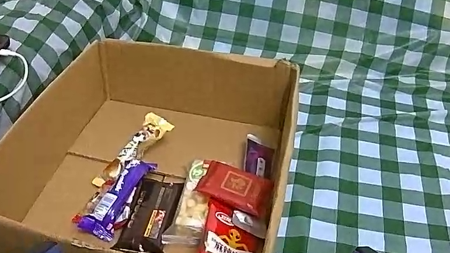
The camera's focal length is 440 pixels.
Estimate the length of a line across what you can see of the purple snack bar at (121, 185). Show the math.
Real size ≈ 9.4 cm
Endpoints: (93, 234), (137, 159)
Size in the image = √((137 - 93)² + (234 - 159)²) = 87 px
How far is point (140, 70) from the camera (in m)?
0.60
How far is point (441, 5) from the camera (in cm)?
69.5
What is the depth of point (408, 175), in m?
0.55
